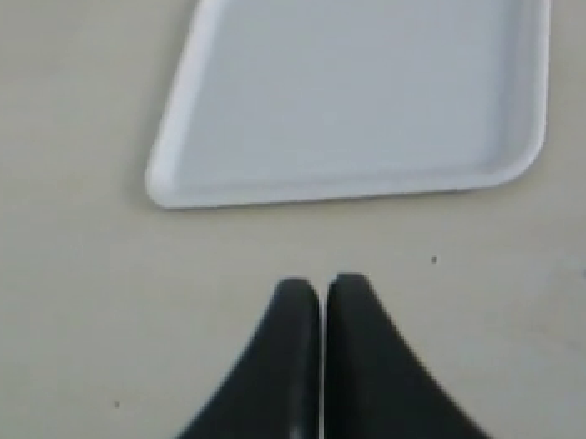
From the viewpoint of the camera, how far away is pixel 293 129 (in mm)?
521

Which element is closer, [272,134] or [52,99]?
[272,134]

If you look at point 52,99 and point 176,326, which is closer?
point 176,326

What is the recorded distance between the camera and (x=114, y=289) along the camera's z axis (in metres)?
0.534

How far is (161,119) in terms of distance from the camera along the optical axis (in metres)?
0.577

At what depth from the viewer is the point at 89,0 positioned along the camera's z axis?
0.700 metres

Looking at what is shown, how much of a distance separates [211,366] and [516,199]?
19.1 centimetres

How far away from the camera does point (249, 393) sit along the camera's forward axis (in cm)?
8.7

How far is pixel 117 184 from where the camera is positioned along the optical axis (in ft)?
1.892

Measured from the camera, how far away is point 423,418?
83 millimetres

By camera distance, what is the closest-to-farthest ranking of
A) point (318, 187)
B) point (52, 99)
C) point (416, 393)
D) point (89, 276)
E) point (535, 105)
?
point (416, 393)
point (535, 105)
point (318, 187)
point (89, 276)
point (52, 99)

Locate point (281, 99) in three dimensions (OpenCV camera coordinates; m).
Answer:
(-0.008, -0.079, 0.537)

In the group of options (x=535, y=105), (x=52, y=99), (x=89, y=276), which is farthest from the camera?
(x=52, y=99)

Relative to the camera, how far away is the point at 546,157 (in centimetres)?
42.9

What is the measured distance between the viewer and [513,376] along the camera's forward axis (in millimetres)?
389

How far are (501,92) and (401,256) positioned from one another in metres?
0.110

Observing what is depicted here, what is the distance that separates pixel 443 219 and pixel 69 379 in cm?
24.6

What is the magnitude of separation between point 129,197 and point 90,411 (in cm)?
14.1

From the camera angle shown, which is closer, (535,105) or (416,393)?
(416,393)

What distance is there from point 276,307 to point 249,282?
380 millimetres

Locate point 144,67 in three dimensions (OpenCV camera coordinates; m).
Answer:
(-0.113, -0.116, 0.622)

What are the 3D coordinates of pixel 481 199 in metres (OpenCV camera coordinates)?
(0.100, -0.011, 0.436)

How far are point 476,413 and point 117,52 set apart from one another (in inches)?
15.95
